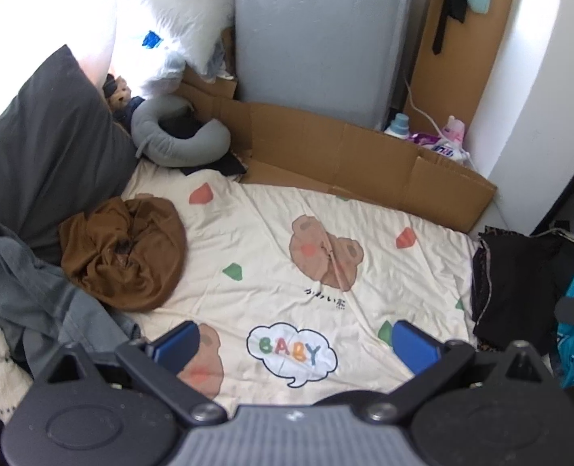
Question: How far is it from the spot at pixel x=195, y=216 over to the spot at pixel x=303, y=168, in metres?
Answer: about 0.380 metres

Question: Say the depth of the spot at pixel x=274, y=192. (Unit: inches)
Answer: about 34.2 inches

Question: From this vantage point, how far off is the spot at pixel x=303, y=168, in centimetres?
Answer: about 94.6 centimetres

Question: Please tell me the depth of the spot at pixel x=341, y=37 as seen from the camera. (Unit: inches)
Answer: about 24.7 inches

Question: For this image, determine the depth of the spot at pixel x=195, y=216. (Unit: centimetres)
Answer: about 77.1 centimetres

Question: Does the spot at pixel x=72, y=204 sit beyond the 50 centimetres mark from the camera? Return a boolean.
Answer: true

